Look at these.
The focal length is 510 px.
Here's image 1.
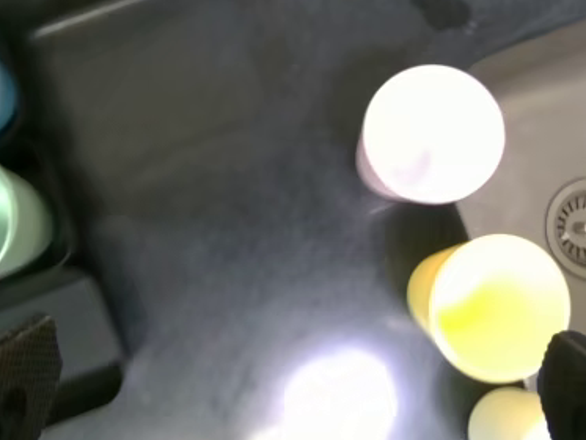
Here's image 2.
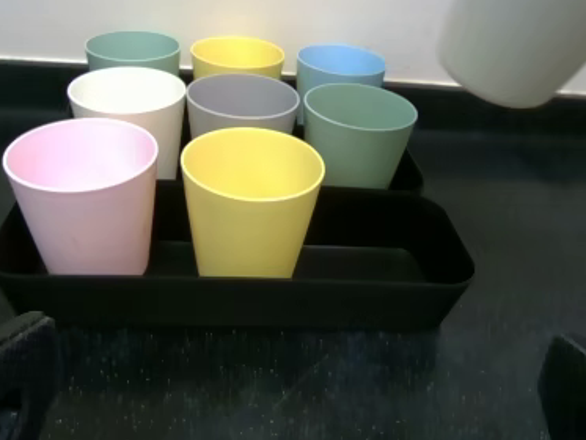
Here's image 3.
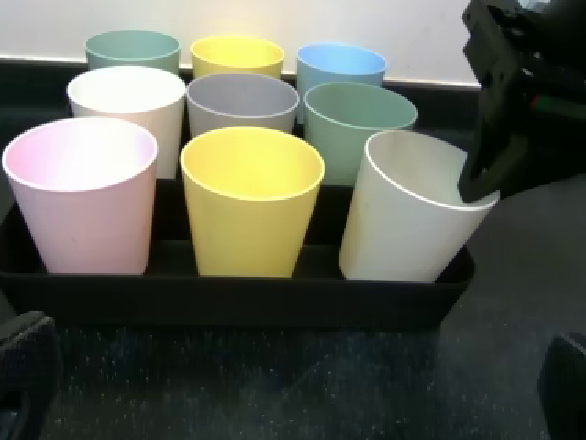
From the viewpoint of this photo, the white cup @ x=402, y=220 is 25.6 cm away.
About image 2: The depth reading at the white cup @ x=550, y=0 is 18.1 cm.
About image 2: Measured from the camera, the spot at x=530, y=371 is 29.0 cm away.
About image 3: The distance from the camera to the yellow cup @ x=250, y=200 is 23.8 cm.
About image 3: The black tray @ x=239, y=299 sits 26.9 cm from the camera.
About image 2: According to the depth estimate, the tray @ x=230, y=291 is 26.4 cm from the camera.
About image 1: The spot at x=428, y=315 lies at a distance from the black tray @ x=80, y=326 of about 22.2 cm.
